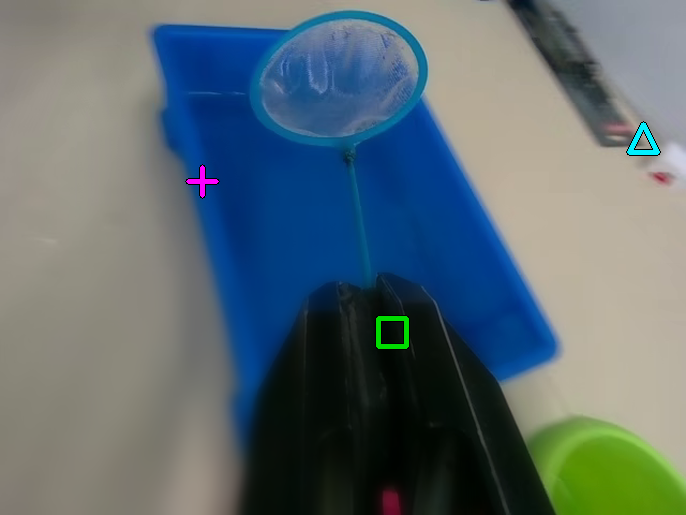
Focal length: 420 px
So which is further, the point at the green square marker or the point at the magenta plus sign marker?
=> point at the magenta plus sign marker
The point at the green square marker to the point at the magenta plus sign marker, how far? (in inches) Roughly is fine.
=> 8
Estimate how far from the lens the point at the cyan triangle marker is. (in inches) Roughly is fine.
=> 23
